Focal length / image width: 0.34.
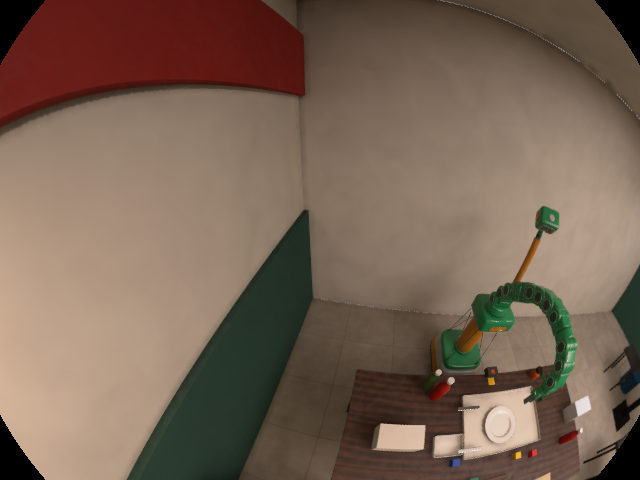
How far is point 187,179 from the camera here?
2.091 ft

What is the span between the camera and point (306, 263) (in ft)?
6.820

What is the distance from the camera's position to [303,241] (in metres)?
1.903

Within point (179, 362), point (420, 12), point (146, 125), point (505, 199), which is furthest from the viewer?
point (505, 199)

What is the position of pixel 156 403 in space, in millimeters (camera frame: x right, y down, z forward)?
(-585, 585, 472)

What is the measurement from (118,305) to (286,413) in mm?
1595

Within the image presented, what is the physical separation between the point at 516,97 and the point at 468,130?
22.33 inches

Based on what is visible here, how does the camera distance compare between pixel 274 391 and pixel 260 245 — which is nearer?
pixel 260 245

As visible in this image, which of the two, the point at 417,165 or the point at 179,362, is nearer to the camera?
the point at 179,362

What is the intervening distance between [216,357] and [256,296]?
42.2cm

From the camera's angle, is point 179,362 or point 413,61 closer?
point 179,362

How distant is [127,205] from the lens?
1.391 feet

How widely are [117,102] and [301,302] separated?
2023mm

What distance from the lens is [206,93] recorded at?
1.998 ft

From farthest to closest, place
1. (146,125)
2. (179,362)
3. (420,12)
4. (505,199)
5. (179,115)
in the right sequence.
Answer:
(505,199) → (420,12) → (179,362) → (179,115) → (146,125)

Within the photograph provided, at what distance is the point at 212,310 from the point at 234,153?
69.5 centimetres

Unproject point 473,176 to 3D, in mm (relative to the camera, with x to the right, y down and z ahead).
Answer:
(1212, -501, 1392)

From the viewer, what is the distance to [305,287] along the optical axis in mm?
2141

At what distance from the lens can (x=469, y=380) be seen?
878 millimetres

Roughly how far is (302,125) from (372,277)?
1.558 metres

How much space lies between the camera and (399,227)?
5.914 feet

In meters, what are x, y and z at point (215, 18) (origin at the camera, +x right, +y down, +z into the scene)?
(-0.373, -0.791, 0.429)

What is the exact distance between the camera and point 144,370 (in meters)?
0.460
